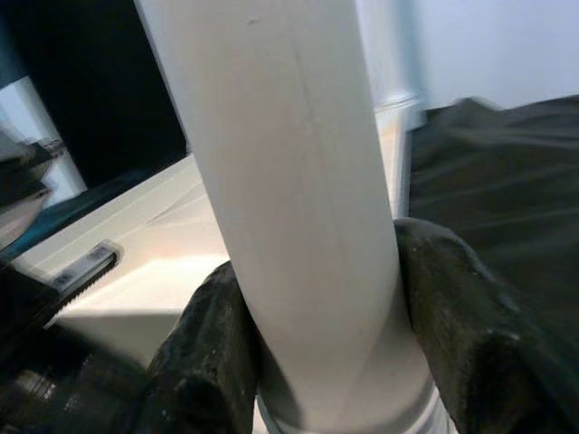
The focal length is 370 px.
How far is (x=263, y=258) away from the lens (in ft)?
0.21

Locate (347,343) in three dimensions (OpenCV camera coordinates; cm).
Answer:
(1.1, 2.5, 7.0)

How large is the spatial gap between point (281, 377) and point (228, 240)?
3.1 centimetres

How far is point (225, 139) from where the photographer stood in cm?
6.0

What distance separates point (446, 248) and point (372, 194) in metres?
0.02

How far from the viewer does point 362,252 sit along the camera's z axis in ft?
0.21

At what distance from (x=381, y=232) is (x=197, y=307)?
3.8 centimetres

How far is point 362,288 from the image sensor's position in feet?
0.22

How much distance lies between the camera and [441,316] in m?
0.06

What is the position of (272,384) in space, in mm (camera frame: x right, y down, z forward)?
(-4, 37, 78)

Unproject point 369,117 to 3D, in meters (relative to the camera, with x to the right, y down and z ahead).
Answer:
(0.014, -0.017, 0.063)

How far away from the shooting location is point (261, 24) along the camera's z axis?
0.179 feet

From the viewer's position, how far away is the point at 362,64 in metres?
0.06

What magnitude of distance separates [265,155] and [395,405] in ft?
0.19

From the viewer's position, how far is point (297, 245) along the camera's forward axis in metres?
0.06

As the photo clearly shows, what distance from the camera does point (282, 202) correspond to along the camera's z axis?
6.1 centimetres

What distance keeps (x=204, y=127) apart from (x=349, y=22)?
0.099 ft
